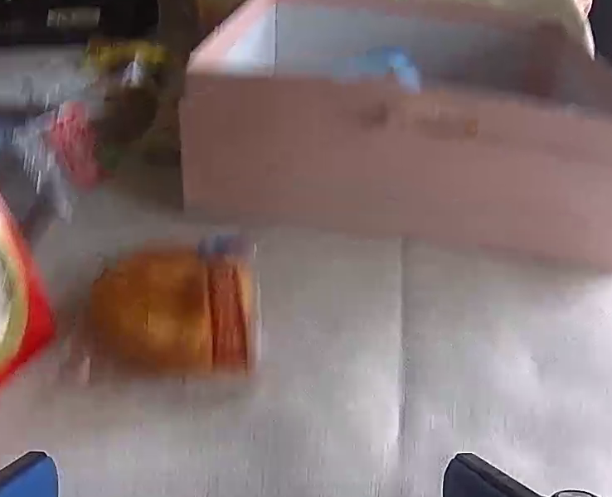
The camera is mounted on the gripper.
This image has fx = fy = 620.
- pixel [263, 231] depth (from camera) (cm): 26.5
- pixel [129, 117] range from camera (cm): 32.0
- distance camera to pixel [236, 441] (cm): 17.3
- pixel [341, 373] camera distance (cm): 19.9
- viewer distance to pixel [151, 494] (cm): 15.6
- depth reading for pixel [79, 187] (cm): 28.3
- 3D distance between pixel [129, 117] and pixel [79, 187] (cm): 5.7
- range pixel [236, 441] to pixel [151, 494] (cm): 3.0
